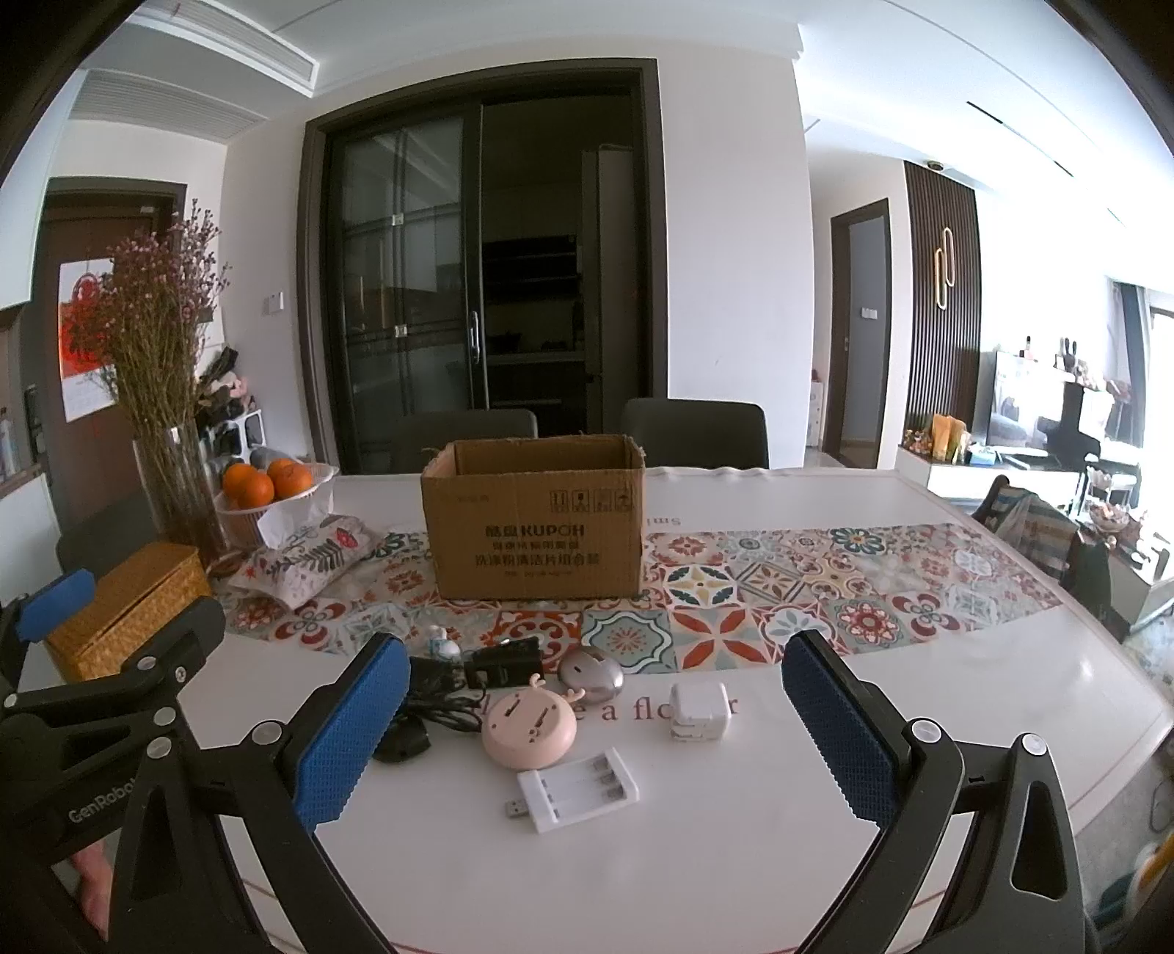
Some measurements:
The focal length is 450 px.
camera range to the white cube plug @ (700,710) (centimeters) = 30.8
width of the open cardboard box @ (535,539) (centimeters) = 22.8
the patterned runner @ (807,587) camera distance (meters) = 0.503
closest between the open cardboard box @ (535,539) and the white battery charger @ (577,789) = white battery charger
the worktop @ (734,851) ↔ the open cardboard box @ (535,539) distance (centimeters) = 34.0
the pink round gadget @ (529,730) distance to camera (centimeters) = 29.2
